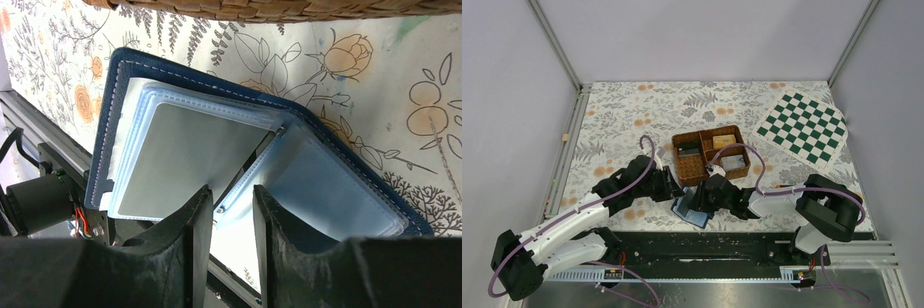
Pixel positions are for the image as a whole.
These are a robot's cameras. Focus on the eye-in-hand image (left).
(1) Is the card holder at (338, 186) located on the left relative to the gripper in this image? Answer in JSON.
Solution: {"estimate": false}
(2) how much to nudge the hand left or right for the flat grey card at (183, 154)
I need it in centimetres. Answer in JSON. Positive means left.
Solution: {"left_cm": 2.2}
